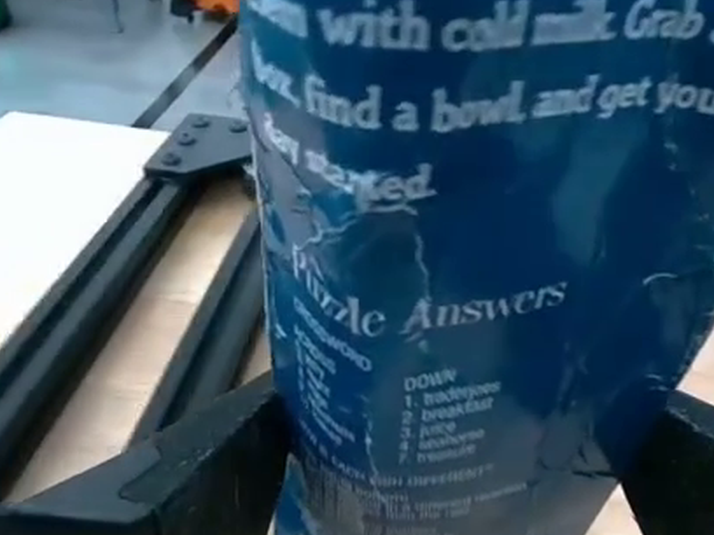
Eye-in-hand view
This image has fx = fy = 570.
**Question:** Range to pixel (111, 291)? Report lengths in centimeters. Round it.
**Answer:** 24

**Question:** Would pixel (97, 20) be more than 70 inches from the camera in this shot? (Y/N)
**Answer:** Y

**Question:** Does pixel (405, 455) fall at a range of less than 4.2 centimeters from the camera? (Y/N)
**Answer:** N

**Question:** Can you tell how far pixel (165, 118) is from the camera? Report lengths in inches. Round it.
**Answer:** 86

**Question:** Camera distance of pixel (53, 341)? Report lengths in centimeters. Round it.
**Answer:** 22

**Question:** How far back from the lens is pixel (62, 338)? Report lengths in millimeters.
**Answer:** 217

